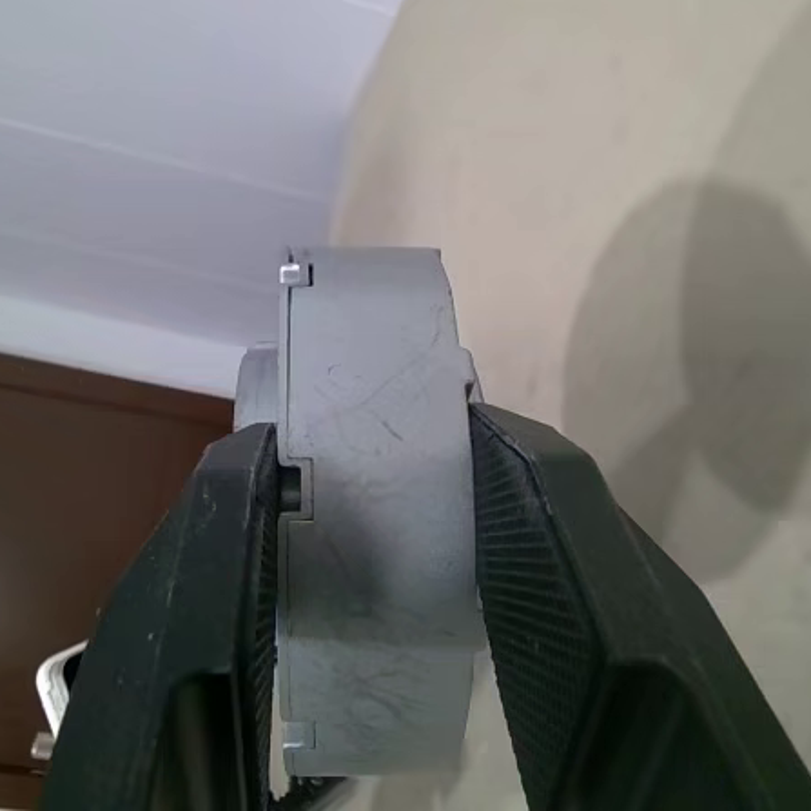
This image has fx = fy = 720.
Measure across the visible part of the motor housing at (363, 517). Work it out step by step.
Physical size ≈ 7.6 cm
Edge pixels: (355, 250), (371, 774)
Size in pixels = √((371 - 355)² + (774 - 250)²) = 524 px
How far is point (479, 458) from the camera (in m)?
0.088
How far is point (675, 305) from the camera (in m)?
0.185
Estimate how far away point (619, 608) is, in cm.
6.2
